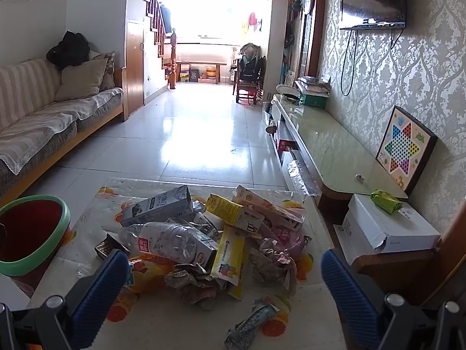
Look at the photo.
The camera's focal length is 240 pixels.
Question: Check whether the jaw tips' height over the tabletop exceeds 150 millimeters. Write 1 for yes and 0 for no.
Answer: 1

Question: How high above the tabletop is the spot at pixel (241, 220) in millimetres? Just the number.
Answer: 82

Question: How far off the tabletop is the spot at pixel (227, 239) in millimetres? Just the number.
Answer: 51

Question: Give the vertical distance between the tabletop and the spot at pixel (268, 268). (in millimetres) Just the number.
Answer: 44

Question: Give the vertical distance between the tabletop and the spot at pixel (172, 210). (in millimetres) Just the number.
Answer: 65

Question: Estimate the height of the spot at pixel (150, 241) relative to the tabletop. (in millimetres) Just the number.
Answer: 72

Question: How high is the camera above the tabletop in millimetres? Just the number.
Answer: 341

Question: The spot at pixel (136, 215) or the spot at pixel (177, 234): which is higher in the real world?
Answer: spot at pixel (177, 234)

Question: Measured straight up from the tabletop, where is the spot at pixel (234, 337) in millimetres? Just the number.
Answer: 18

